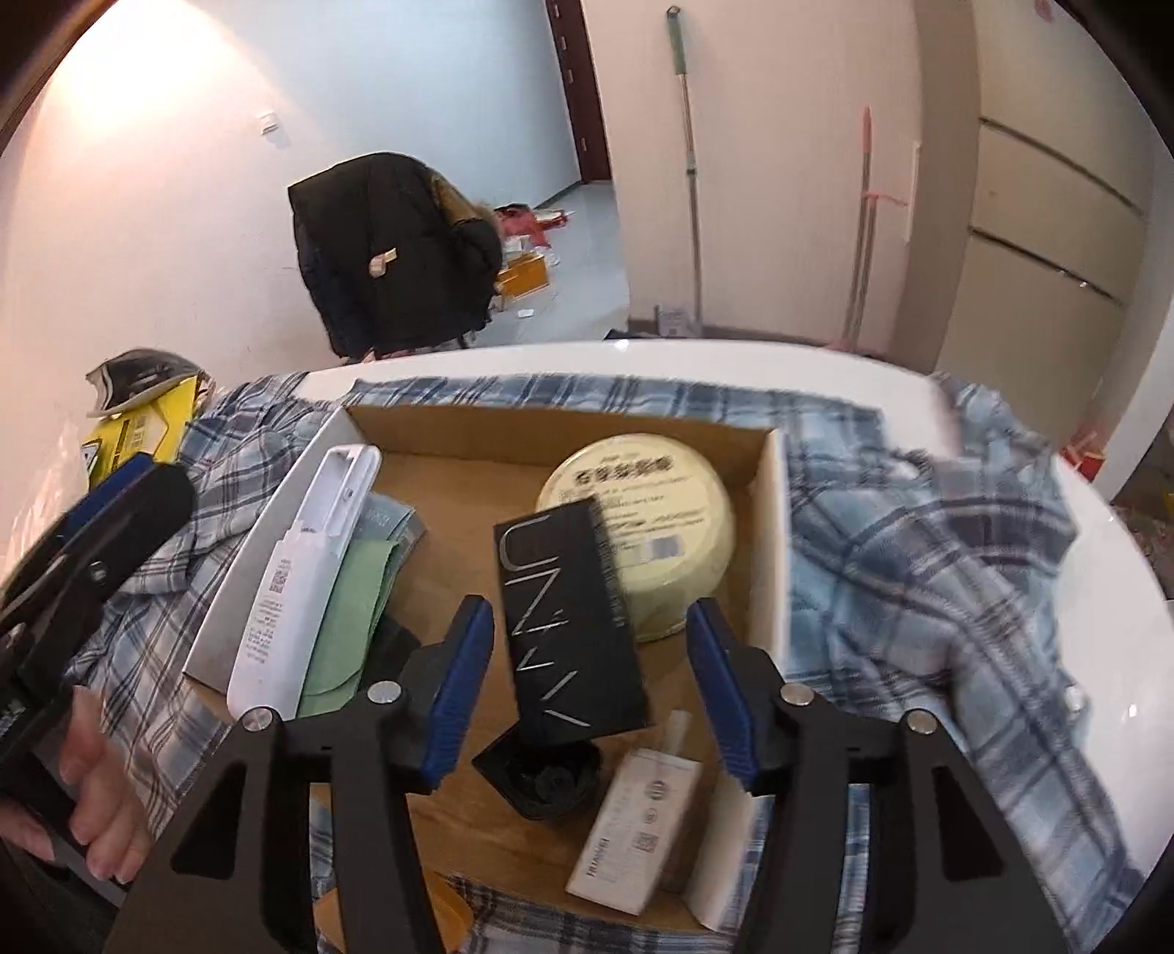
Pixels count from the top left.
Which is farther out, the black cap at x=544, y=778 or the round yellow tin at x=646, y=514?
The round yellow tin sits farther back.
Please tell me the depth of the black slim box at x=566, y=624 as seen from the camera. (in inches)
That's 4.6 in.
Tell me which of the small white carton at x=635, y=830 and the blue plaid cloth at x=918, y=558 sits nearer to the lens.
I'd say the small white carton.
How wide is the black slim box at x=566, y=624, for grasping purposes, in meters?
Looks like 0.034 m.
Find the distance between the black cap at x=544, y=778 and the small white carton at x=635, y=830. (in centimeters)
It's about 3.0 cm.
